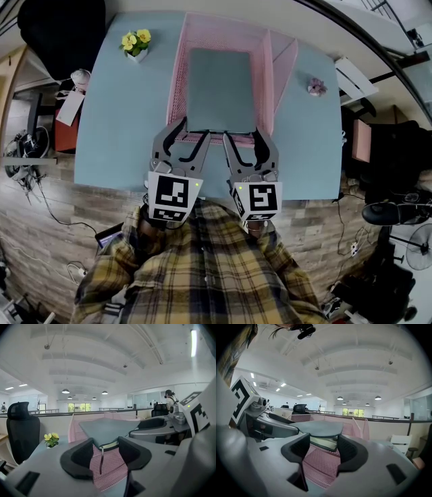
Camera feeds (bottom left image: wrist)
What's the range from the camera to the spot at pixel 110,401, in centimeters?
About 554.0 centimeters.

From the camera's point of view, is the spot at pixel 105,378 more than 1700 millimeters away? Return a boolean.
True

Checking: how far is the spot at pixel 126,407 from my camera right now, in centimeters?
About 450.8 centimeters.

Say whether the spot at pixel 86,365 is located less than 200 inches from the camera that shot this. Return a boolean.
True

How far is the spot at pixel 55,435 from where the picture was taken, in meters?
About 0.275 meters.

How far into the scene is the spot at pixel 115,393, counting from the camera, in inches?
About 191.9 inches.

